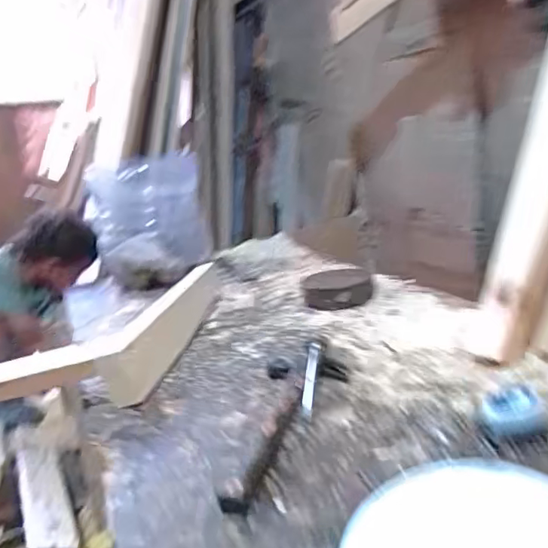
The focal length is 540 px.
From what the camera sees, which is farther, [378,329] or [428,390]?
[378,329]

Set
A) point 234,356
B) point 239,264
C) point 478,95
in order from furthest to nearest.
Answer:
point 239,264, point 478,95, point 234,356

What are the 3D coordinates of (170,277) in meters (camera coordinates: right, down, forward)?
(-0.225, 0.008, 1.245)

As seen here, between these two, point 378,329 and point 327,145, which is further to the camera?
point 327,145

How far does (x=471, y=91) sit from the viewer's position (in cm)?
115.8

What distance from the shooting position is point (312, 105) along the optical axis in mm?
1826

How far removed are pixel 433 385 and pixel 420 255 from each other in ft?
2.959

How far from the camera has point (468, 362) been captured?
2.123 feet

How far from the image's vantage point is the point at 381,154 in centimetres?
167.0

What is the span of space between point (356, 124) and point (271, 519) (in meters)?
1.419

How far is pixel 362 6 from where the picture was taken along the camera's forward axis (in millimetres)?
1238

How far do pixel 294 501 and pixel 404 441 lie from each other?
0.400 feet

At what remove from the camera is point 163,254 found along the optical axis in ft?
4.074

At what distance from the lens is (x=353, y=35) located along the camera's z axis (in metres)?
1.380

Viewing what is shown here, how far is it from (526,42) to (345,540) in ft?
3.453

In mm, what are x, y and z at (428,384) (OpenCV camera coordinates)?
(178, 128, 606)

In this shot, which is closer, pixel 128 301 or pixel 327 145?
pixel 128 301

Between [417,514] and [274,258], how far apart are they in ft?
3.458

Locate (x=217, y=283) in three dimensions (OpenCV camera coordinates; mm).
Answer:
(-126, 22, 1280)

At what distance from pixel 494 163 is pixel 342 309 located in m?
0.524

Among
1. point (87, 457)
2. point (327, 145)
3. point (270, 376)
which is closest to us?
point (270, 376)

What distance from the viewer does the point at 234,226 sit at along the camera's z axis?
7.024 ft

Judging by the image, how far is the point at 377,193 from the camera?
1755 millimetres
